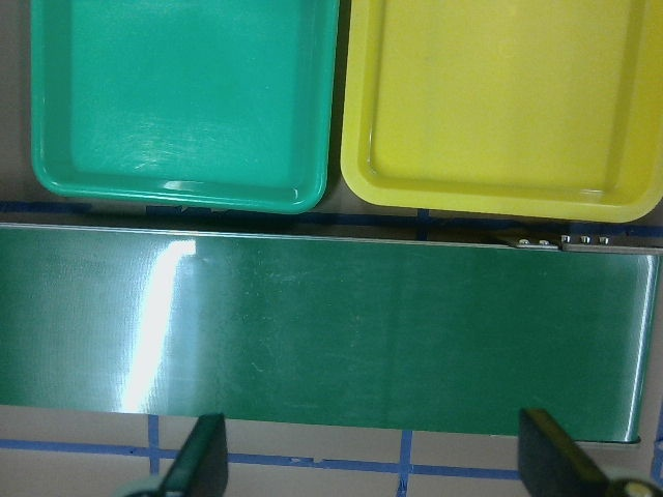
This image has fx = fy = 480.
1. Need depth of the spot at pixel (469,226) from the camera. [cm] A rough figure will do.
42
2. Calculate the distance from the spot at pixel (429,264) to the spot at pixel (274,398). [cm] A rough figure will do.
16
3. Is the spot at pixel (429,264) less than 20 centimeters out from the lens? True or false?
false
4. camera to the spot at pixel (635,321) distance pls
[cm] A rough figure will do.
36
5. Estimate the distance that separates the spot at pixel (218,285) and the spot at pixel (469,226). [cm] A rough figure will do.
22
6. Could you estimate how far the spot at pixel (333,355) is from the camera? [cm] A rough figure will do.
38
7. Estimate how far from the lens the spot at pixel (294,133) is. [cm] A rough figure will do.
42
